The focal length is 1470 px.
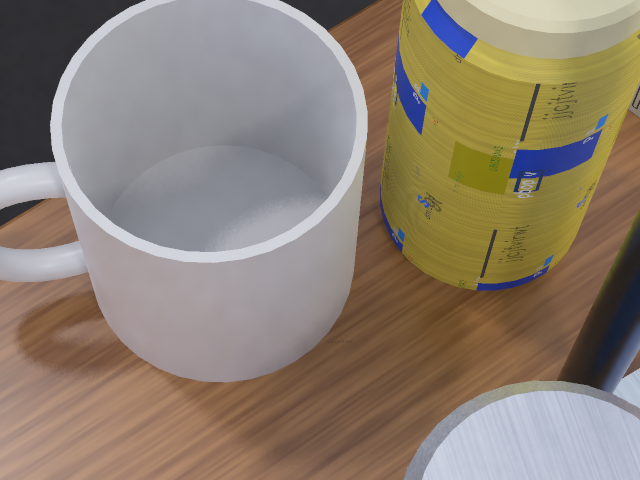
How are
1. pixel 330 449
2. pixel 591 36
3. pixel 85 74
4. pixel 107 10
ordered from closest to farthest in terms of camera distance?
pixel 591 36, pixel 85 74, pixel 330 449, pixel 107 10

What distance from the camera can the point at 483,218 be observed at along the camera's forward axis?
42.2 cm

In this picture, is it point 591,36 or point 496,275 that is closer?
point 591,36

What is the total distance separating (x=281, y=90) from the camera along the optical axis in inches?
17.71

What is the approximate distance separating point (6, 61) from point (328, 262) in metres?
0.548

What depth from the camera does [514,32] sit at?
34.2cm

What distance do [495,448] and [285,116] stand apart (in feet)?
0.527

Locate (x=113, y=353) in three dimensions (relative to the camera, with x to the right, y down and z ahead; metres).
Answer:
(-0.065, 0.036, 0.462)

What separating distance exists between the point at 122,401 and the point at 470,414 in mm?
150

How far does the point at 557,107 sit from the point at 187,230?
0.154m

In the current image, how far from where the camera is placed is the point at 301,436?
45.2 cm

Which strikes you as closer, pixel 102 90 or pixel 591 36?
pixel 591 36

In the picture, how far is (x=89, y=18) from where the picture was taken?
3.059 feet

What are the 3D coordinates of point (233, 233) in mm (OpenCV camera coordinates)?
(-28, -2, 477)

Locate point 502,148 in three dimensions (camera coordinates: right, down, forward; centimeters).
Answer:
(4.8, -2.4, 38.5)

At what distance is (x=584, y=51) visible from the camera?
0.348 m

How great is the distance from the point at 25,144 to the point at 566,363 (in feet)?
2.138

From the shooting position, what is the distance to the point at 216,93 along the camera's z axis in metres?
0.461

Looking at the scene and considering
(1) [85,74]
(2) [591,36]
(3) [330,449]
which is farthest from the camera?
(3) [330,449]

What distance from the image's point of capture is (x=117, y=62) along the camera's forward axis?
16.63 inches

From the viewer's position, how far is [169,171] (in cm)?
48.6

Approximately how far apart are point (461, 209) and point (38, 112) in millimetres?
609

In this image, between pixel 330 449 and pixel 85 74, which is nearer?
pixel 85 74
